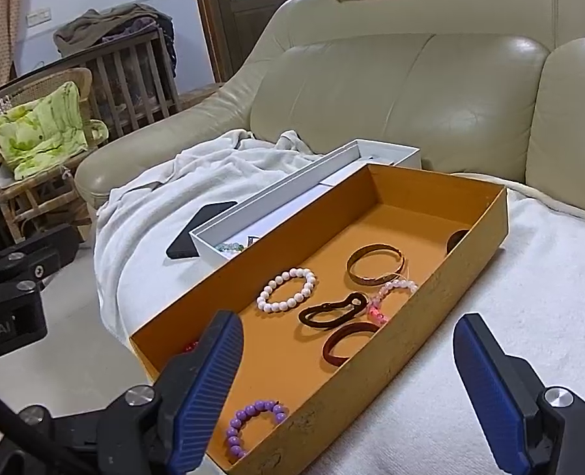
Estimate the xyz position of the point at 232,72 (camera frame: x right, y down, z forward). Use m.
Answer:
(-0.500, -1.277, 2.938)

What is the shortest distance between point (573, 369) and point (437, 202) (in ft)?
0.86

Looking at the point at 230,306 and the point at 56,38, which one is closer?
the point at 230,306

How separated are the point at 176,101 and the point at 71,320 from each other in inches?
53.17

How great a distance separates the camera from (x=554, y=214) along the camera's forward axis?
0.42 meters

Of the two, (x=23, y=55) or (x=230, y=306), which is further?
(x=23, y=55)

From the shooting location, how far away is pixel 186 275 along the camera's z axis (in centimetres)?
53.1

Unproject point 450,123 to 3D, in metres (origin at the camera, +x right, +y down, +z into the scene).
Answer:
(0.245, -0.178, 0.575)

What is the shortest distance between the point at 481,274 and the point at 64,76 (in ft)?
6.30

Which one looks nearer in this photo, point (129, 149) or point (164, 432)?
point (164, 432)

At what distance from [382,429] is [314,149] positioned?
0.62 m

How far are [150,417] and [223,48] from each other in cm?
315.4

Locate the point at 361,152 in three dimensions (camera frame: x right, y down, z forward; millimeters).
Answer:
(119, -148, 680)

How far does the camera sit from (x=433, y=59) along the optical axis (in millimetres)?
625

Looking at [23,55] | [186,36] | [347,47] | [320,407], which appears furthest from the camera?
[186,36]

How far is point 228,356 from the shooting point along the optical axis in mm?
117

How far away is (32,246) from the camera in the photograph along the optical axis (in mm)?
148

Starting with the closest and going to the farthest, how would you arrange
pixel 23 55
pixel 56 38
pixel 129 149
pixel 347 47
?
pixel 347 47, pixel 129 149, pixel 56 38, pixel 23 55

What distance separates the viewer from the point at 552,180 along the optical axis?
455mm

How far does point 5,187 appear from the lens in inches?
50.23

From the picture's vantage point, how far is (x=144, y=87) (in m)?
1.98

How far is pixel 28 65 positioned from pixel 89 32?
596 millimetres

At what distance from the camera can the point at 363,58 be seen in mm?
750
